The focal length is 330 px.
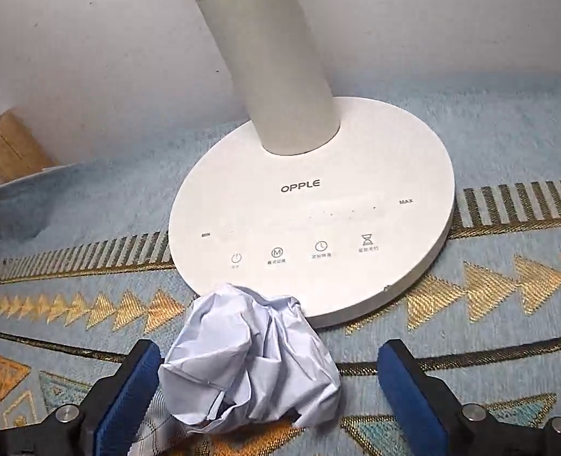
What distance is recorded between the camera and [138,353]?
0.10 metres

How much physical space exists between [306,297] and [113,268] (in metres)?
0.14

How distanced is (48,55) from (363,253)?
0.29 metres

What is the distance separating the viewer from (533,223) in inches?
5.07

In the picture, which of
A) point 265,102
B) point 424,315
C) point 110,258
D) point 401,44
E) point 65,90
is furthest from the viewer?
point 65,90

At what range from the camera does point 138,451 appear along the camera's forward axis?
115 millimetres

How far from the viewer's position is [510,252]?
0.12m

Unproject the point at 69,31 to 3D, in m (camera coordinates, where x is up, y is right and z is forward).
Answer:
(0.164, -0.166, 0.196)

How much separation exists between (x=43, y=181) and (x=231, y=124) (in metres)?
0.19

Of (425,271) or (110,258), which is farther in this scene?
(110,258)

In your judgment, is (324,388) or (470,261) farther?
(470,261)

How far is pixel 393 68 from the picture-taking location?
0.675 ft

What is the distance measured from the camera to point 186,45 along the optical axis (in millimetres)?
211

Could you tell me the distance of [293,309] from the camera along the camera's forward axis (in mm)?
111

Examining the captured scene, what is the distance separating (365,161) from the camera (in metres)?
0.17

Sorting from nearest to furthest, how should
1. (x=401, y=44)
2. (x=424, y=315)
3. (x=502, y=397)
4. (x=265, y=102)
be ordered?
(x=502, y=397)
(x=424, y=315)
(x=265, y=102)
(x=401, y=44)

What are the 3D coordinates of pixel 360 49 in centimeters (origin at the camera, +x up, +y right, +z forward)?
(12.2, 5.5, 19.9)

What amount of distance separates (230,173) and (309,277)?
9.0 centimetres

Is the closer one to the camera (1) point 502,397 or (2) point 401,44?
(1) point 502,397

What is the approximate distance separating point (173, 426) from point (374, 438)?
0.08 metres

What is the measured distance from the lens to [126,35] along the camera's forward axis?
0.20 meters

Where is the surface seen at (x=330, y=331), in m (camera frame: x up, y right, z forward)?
(-0.043, 0.021, 0.133)

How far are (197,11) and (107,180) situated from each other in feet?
0.57
